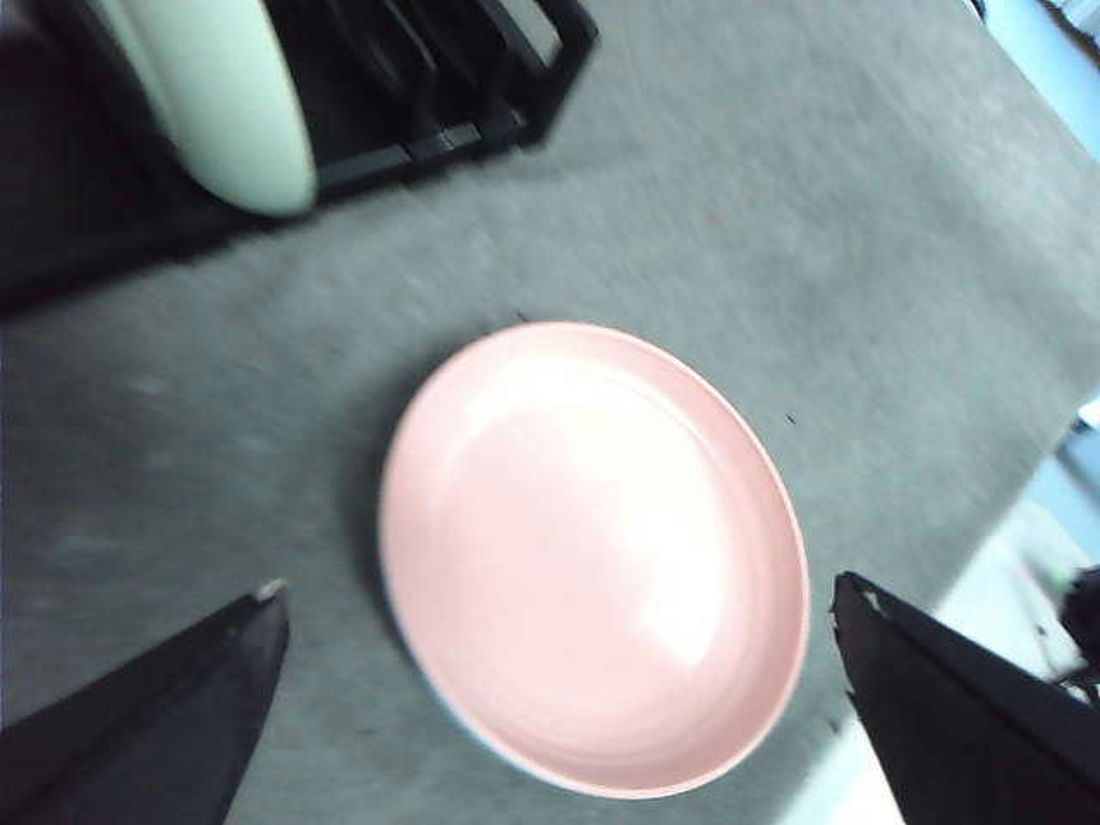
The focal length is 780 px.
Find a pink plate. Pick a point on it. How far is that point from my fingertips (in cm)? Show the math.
Where the fingertips would meet: pixel (569, 600), depth ≈ 12.3 cm
Pink plate: pixel (593, 550), depth ≈ 35.9 cm
Ahead = object depth - fingertip depth = 35.9 - 12.3 = 23.6 cm
Right of the fingertips ≈ 1.3 cm
Down from the fingertips ≈ 3.4 cm
Distance = √(ahead² + right² + down²) = √(23.6² + 1.3² + 3.4²) = 23.9 cm
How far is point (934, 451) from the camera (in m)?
0.482
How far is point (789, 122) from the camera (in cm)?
55.5
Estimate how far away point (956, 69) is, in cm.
68.5
